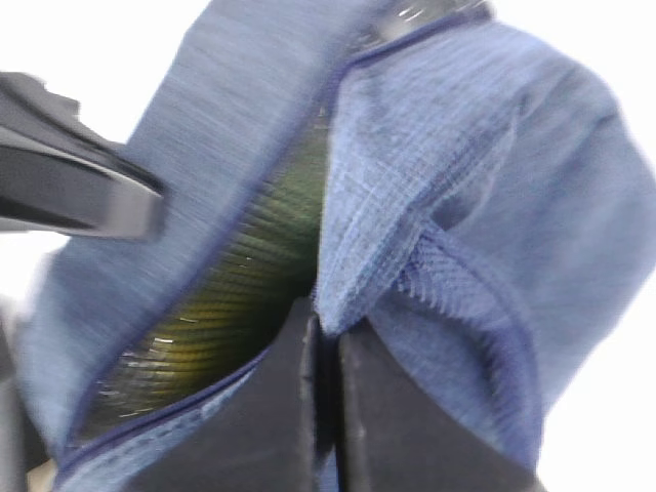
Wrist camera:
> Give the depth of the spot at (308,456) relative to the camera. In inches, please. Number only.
2.5
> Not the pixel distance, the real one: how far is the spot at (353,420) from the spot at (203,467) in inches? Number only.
0.9
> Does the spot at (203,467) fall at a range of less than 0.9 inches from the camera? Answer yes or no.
No
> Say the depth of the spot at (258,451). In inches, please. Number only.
2.5
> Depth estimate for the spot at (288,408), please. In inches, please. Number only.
2.9
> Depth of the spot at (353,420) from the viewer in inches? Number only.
2.8
